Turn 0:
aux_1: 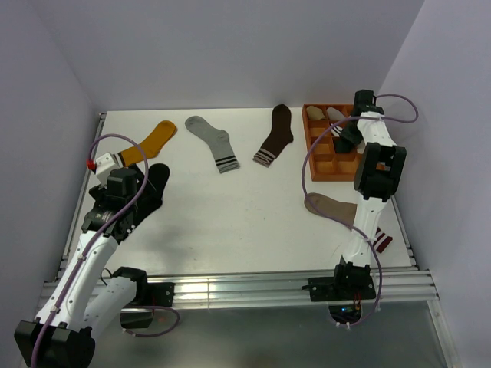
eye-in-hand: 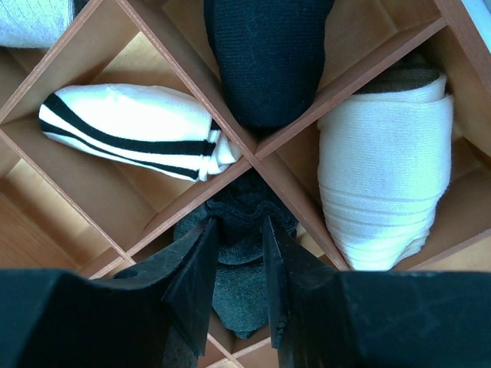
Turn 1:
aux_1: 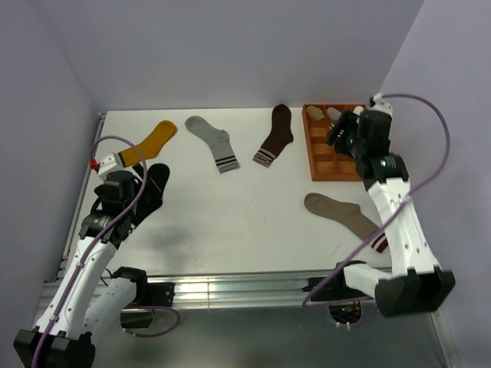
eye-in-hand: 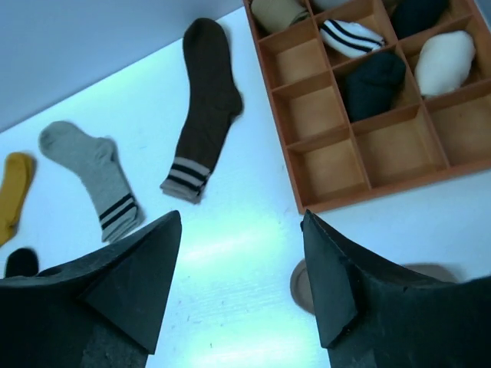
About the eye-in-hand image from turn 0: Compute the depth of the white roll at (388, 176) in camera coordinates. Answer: About 116 millimetres from the camera.
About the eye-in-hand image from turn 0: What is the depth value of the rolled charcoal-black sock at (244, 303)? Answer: Roughly 157 millimetres.
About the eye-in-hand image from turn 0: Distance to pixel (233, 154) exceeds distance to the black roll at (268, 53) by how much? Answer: 21 millimetres farther.
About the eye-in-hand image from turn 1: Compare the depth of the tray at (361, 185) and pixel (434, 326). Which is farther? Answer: That would be the tray at (361, 185).
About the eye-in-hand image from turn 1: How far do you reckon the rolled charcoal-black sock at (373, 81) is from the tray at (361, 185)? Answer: I get 131 millimetres.
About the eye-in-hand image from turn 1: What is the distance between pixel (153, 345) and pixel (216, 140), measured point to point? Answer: approx 391 millimetres
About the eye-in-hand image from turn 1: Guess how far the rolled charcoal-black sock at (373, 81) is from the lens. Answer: About 366 millimetres.
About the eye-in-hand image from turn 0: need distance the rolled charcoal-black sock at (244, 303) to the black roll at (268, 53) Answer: It comes to 120 millimetres.
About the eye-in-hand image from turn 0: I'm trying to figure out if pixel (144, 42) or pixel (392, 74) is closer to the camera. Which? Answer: Pretty sure it's pixel (392, 74).
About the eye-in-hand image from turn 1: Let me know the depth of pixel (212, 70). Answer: I'd say 499 millimetres.
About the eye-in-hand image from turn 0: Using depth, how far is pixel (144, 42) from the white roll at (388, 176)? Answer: It's about 129 millimetres.
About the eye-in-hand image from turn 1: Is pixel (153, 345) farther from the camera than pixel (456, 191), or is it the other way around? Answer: pixel (456, 191)
